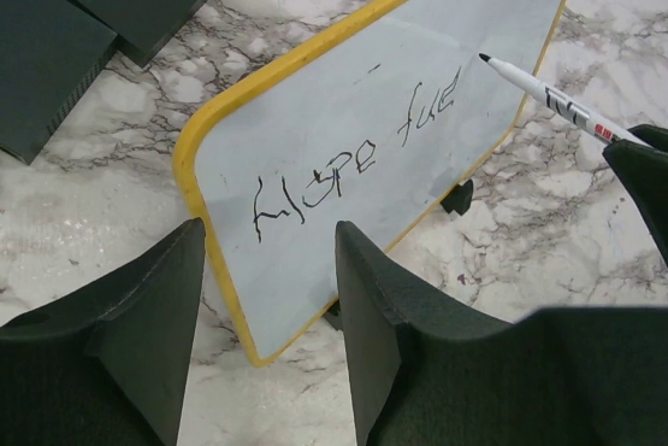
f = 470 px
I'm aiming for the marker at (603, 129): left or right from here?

Right

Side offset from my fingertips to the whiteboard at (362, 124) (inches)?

Right by 1.6 in

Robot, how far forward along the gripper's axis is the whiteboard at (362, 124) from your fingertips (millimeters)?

About 72 mm

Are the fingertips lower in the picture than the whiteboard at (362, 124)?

Yes

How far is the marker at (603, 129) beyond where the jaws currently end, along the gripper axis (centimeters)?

About 8.0 cm

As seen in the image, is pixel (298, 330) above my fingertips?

No

